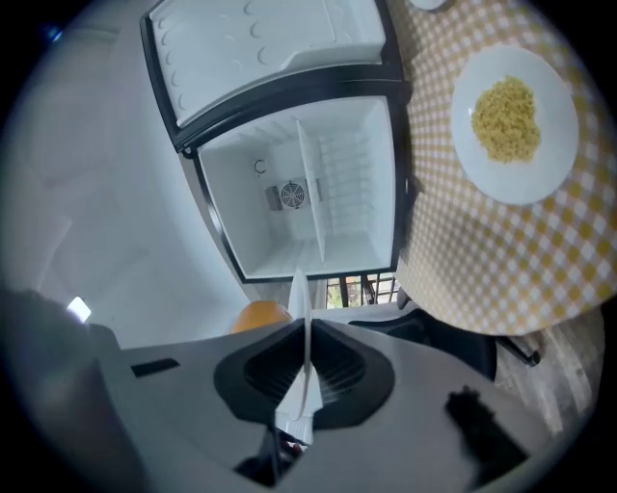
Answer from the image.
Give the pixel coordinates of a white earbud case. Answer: Not found.
Is the mini fridge at 337,192 more distant from the camera than 900 millimetres? Answer: No.
